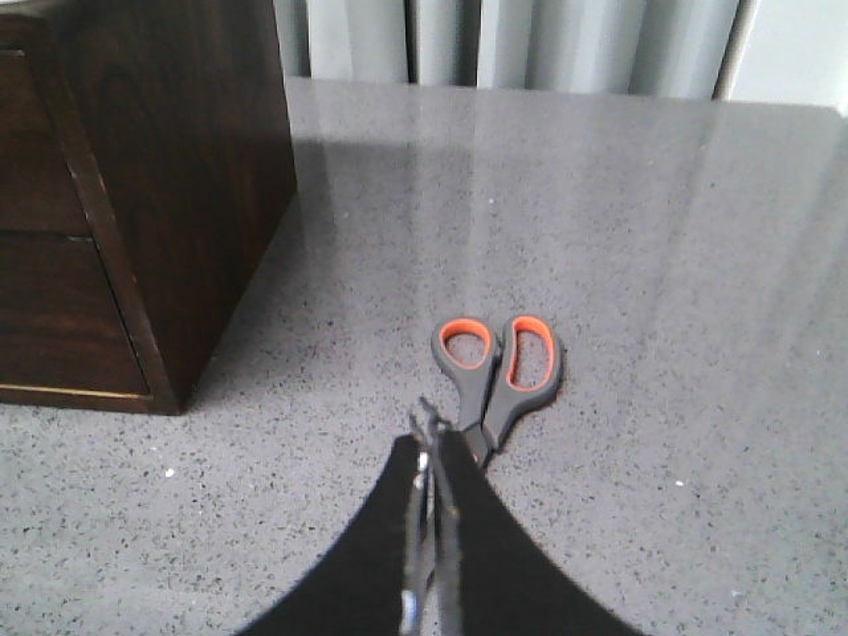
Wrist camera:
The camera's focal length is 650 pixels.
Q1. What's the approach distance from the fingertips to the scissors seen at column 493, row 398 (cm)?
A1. About 21.4 cm along the axis.

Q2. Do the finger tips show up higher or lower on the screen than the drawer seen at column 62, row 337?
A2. In the photo, the finger tips appear lower than the drawer seen at column 62, row 337.

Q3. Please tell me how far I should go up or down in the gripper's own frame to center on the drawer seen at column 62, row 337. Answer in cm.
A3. In the end effector's frame, the vertical correction needed to align with the drawer seen at column 62, row 337 is 5.6 cm down.

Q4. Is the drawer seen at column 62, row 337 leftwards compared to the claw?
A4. yes

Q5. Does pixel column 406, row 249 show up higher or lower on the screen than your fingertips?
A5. Pixel column 406, row 249 is higher in the 2D image.

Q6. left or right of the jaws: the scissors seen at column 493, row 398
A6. It's right for the scissors seen at column 493, row 398.

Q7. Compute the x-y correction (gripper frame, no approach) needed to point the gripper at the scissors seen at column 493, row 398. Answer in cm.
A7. It's 3.8 cm to the right and 10.2 cm down.

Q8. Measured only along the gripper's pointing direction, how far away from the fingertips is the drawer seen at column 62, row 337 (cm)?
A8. The drawer seen at column 62, row 337 is 19.6 cm ahead.

